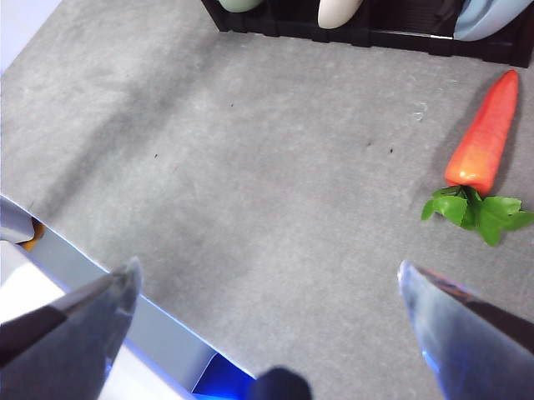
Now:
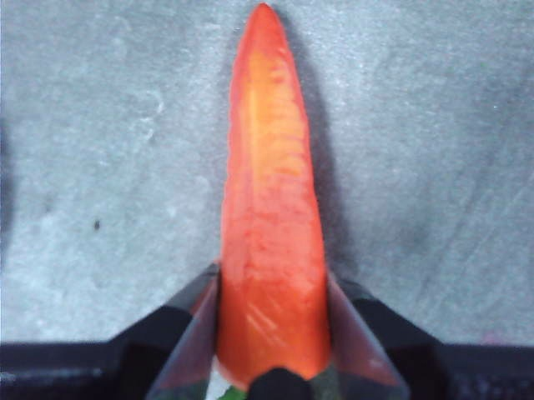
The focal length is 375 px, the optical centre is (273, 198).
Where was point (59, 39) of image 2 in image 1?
[382, 82]
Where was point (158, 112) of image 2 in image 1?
[425, 110]
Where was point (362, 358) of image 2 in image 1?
on the gripper
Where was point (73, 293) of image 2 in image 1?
[377, 174]
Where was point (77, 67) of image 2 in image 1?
[389, 93]
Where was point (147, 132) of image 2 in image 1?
[418, 118]
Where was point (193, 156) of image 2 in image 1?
[439, 127]
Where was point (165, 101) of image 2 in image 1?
[428, 106]
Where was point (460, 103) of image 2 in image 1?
out of view
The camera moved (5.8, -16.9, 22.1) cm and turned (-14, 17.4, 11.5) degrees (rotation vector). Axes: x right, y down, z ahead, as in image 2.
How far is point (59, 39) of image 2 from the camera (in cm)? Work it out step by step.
Match in image 1: (382, 82)
Lens distortion: small
With the camera's turn undone = (382, 82) rotated by (14, -17.4, -11.5) degrees = (234, -33)
Parallax in x = 234 - 59 = 175 px
Pixels from centre = 234 - 273 = -39 px
Depth = (focal length · move right - pixels from centre · move ahead) / parallax = (375 · 5.8 - (-39) · 22.1) / 175 = (2175 - (-861.9)) / 175 = 3036.9 / 175 = 17.4 cm
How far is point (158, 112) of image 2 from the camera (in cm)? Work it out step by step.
Match in image 1: (425, 110)
Lens distortion: small
With the camera's turn undone = (425, 110) rotated by (14, -17.4, -11.5) degrees = (282, -4)
Parallax in x = 282 - 158 = 124 px
Pixels from centre = 282 - 273 = 9 px
Depth = (focal length · move right - pixels from centre · move ahead) / parallax = (375 · 5.8 - 9 · 22.1) / 124 = (2175 - 198.9) / 124 = 1976.1 / 124 = 15.9 cm
